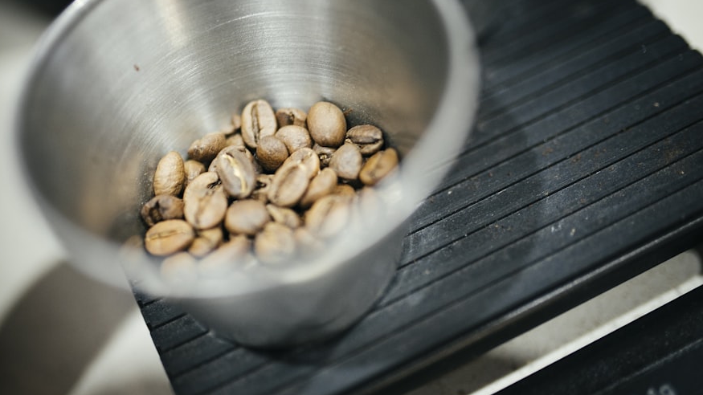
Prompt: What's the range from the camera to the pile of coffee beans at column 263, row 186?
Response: Estimated at 17.3 cm.

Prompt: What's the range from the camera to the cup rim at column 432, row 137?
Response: Estimated at 13.6 cm.

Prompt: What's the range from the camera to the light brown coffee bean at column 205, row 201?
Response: Estimated at 16.8 cm.

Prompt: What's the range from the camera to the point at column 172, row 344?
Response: Estimated at 16.5 cm.

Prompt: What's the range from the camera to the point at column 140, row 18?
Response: Estimated at 16.5 cm.

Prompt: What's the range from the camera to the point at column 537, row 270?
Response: Estimated at 16.7 cm.

